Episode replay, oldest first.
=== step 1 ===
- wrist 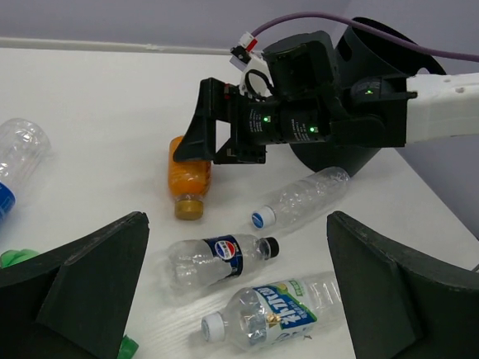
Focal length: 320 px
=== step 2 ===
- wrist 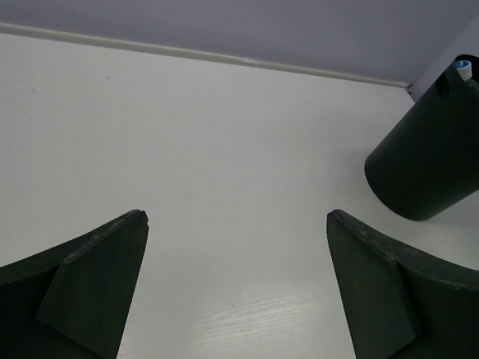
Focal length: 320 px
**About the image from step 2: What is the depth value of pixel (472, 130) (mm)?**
454 mm.

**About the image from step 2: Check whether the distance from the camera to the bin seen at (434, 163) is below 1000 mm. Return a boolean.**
True

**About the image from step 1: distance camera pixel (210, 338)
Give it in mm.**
347 mm.

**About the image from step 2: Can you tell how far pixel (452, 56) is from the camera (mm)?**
863 mm.

